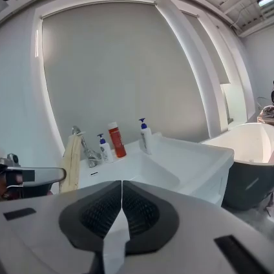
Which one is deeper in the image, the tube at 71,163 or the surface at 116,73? The surface at 116,73, it's more distant.
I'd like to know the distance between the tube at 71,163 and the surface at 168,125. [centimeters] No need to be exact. About 89cm.
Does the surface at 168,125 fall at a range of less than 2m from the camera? yes
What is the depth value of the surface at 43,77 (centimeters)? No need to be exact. It's 52cm away.
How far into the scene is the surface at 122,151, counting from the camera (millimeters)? About 596mm from the camera.
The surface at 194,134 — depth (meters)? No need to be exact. 1.06m, roughly.
